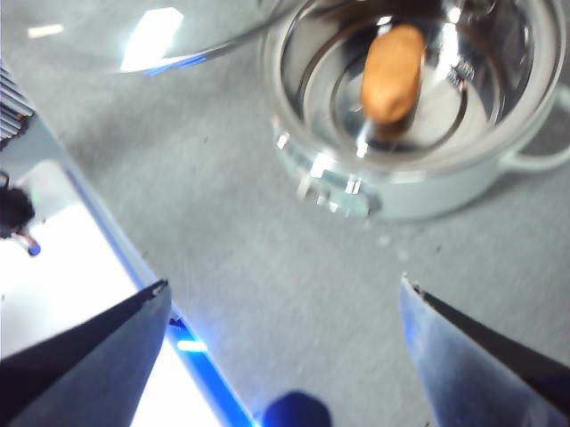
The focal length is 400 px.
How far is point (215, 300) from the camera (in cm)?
44.4
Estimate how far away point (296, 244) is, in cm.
44.1
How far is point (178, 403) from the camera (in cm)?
42.4
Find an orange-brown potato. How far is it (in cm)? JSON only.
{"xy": [393, 67], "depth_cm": 34.9}
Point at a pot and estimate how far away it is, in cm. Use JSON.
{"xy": [495, 52], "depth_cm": 36.5}
